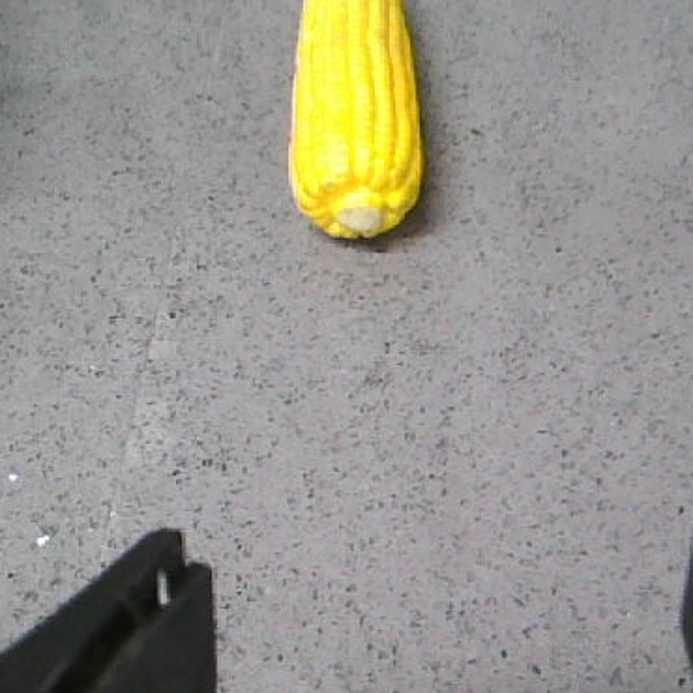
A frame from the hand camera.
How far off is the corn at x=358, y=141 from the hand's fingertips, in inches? 9.9 inches
